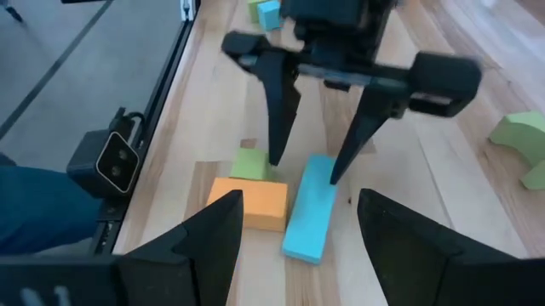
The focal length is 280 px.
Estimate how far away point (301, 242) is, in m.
0.20
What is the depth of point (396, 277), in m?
0.08
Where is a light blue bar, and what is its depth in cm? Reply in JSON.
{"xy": [308, 206], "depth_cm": 22.2}
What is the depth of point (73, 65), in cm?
195.3
